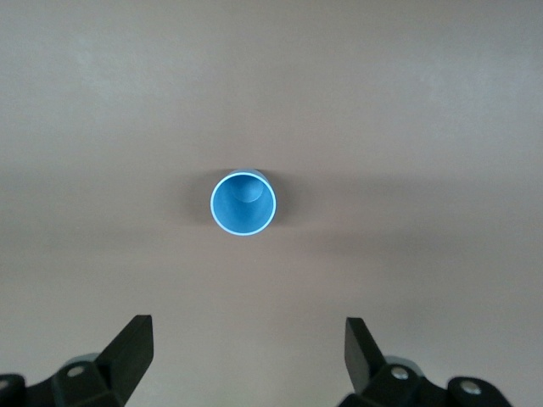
Prompt: Compared with the jaws, is the light-blue cup @ (243, 203) on the left or the right?
Response: left

Prompt: Along the approach vector, what's the offset from the TCP to the light-blue cup @ (243, 203)? Roughly is fine.
Response: 34 cm

Prompt: In the image, to point at the light-blue cup @ (243, 203), up or down for the end effector?
Response: up

